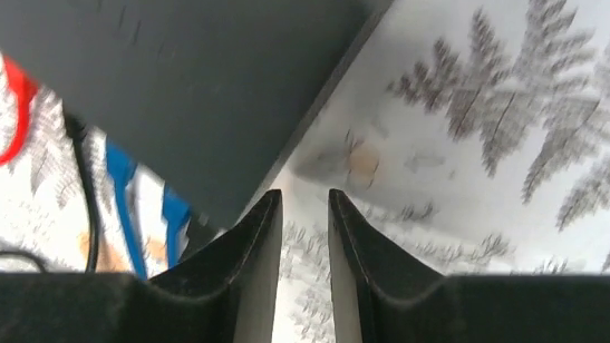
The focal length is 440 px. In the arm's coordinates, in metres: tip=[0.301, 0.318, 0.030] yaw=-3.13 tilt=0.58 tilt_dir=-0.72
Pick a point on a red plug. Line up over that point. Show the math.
Red plug: at (23, 88)
Going straight down, the gripper lands at: (319, 181)
Offset right in the image ≈ -0.152 m
Offset up in the image ≈ 0.012 m
Image right, in the arm's axes = (cos(yaw), sin(yaw)) = (cos(-3.13), sin(-3.13)) = (-1.000, -0.012)
Image up, in the arm's axes = (-sin(yaw), cos(yaw)) = (0.012, -1.000)
Move = offset right · image right + offset up · image up = -0.152 · (-1.000, -0.012) + 0.012 · (0.012, -1.000) = (0.152, -0.010) m
New position = tip + move = (0.301, 0.318) + (0.152, -0.010) = (0.453, 0.308) m
Distance to move = √(0.152² + (-0.010)²) = 0.152 m
Lined up to begin with (within 0.02 m)? 0.152 ≥ 0.02, so no
